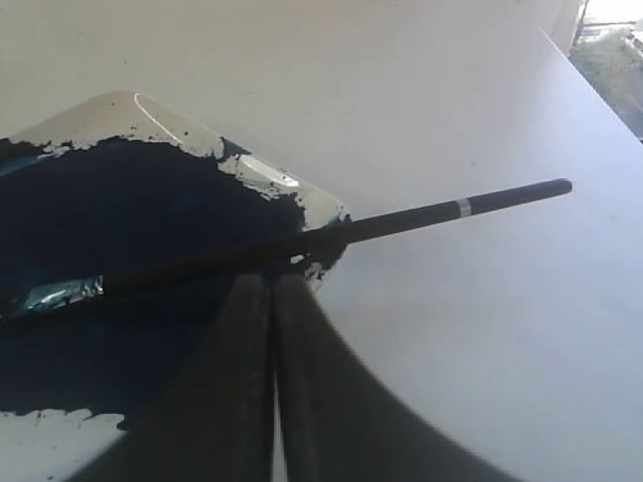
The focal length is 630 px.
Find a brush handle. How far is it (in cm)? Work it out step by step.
Location: (238, 259)
Endpoints: (103, 288), (572, 187)
Size in pixels = sqrt((572 - 103)^2 + (288 - 187)^2) = 480 px
Real size ≈ 24.0 cm
Depth = focal length * real size / size in pixels = 630 * 24.0 / 480 = 31.5 cm
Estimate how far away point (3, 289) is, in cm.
33.1
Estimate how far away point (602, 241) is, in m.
0.36
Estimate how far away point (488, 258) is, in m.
0.35
